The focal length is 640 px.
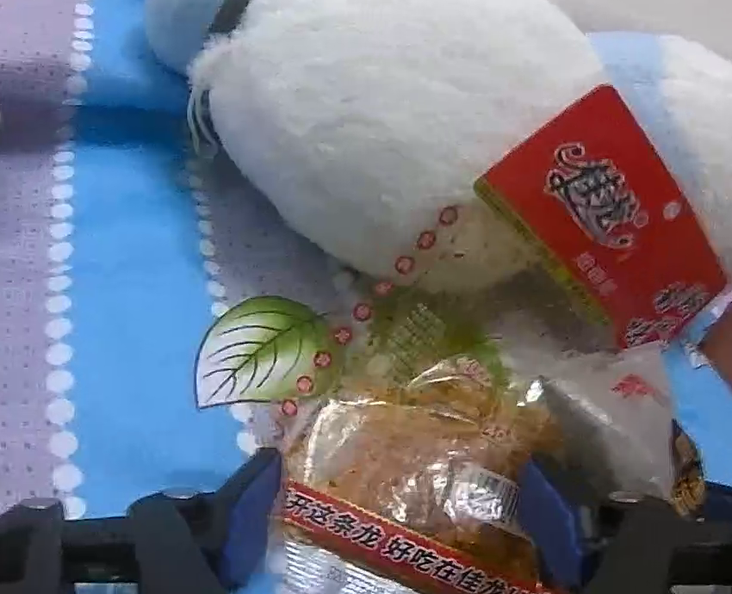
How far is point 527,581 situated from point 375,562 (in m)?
0.036

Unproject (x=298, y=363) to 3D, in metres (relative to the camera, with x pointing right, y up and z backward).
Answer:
(-0.020, -0.020, -0.194)

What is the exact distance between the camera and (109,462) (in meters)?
0.154

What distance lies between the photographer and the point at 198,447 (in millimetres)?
166

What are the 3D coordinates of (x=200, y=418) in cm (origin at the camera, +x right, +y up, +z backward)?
(-4.6, -3.3, -17.2)

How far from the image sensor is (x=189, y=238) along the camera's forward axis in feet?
0.704

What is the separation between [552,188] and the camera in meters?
0.173

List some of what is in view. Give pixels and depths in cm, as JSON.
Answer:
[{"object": "plush toy", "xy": [390, 102], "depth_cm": 17.1}, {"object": "orange snack packet", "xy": [424, 454], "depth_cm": 15.4}]

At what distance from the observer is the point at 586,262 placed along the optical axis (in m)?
0.186

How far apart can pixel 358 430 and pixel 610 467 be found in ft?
0.205

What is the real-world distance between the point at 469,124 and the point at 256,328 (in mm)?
89

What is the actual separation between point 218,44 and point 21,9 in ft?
0.293

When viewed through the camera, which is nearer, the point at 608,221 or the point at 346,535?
the point at 346,535

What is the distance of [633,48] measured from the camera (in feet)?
0.726

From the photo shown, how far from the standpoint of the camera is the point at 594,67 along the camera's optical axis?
0.653 ft

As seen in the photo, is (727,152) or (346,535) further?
(727,152)

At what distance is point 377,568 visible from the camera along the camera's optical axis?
14.3 centimetres

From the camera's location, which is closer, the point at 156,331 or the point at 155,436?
the point at 155,436
